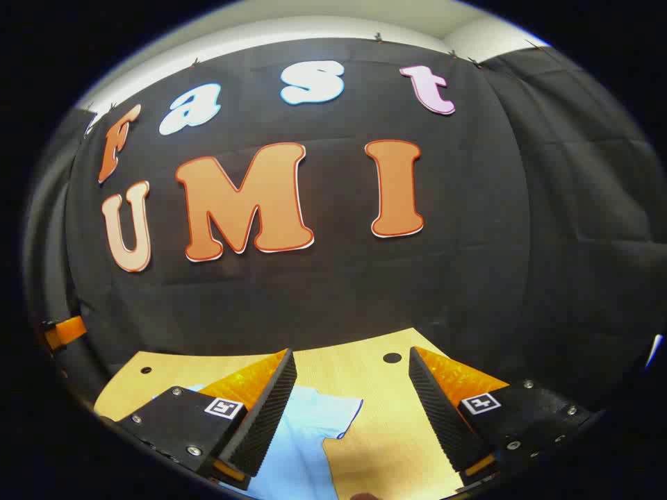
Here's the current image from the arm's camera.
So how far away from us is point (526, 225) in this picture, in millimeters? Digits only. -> 501
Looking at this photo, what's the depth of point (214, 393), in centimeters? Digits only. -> 7.5
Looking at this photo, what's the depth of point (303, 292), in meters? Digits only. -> 0.577
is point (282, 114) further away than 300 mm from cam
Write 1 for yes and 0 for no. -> 1
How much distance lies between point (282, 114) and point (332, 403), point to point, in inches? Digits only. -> 31.1
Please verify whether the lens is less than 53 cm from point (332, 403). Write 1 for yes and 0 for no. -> 1
